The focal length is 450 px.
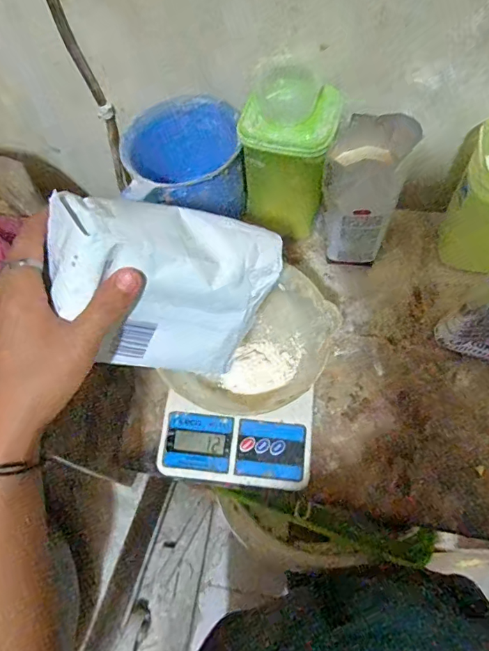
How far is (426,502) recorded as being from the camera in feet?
1.465

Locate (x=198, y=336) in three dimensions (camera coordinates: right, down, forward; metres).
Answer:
(-0.034, 0.008, 0.333)

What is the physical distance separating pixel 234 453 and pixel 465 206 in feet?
1.291

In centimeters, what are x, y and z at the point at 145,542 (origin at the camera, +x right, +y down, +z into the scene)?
(-26.7, 58.4, 121.8)

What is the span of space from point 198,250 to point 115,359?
97mm

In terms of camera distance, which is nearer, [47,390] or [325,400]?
[47,390]

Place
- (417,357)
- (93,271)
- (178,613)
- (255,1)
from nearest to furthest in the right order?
(93,271)
(255,1)
(417,357)
(178,613)

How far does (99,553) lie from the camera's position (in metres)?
0.982

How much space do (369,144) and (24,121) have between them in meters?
0.474

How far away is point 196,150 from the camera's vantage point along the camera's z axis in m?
0.565

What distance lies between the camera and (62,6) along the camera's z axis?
0.473m

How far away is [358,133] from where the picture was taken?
506mm

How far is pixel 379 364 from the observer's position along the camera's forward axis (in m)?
0.508

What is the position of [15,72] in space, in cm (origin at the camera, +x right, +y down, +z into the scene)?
(-28.7, -31.8, 56.7)

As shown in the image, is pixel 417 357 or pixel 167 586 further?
pixel 167 586

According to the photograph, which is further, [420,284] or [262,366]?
[420,284]

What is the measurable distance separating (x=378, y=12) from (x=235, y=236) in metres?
0.287

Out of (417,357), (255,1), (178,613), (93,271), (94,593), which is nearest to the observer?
(93,271)

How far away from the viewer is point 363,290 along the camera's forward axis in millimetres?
549

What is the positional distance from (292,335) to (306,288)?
53 millimetres

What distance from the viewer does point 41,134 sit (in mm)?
652

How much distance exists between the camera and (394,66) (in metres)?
0.465

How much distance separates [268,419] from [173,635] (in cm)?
100.3
